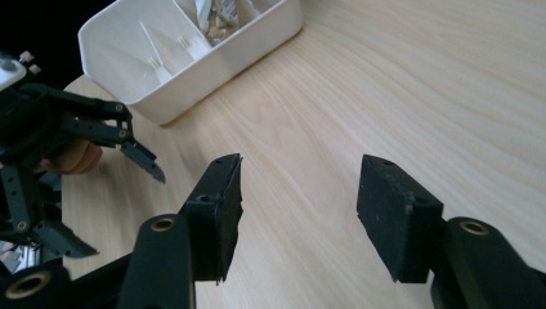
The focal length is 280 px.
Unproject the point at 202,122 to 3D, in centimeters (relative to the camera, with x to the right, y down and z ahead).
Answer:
(-7.7, -3.5, 30.9)

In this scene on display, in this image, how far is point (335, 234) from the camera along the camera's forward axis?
19.7cm

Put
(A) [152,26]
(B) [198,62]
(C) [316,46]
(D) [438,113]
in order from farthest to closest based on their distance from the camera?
(A) [152,26], (C) [316,46], (B) [198,62], (D) [438,113]

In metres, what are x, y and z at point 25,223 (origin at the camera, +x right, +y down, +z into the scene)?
(-0.165, 0.046, 0.186)

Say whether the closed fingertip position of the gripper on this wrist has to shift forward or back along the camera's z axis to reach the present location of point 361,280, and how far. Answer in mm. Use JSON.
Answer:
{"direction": "forward", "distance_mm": 64}

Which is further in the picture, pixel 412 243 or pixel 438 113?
pixel 438 113

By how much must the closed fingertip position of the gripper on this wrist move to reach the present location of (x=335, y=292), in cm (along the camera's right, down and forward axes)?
(3.1, 8.2, 6.5)

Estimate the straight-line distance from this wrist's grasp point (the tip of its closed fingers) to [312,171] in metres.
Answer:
0.120

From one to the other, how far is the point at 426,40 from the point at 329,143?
0.138 metres

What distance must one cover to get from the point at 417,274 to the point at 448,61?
228 millimetres

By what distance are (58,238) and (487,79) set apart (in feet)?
1.103

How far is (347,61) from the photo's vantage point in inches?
11.06

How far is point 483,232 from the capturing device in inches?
2.55

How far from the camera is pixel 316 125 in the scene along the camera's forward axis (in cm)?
25.3

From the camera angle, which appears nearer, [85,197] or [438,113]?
[438,113]

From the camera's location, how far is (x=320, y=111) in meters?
0.259

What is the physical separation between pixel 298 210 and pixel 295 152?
0.053 m

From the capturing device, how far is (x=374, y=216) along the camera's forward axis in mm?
91

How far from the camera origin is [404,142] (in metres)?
0.214

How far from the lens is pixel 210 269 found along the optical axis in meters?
0.075

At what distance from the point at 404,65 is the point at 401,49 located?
2.2cm

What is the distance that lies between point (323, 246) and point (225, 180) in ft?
0.444

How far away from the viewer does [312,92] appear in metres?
0.276

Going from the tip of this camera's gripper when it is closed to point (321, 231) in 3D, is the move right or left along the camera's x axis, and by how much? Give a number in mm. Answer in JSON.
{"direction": "right", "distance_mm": 26}

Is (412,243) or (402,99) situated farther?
(402,99)

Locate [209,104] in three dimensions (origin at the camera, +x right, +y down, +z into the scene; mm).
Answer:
(-73, -57, 321)

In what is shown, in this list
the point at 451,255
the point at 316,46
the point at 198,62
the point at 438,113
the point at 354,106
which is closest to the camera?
the point at 451,255
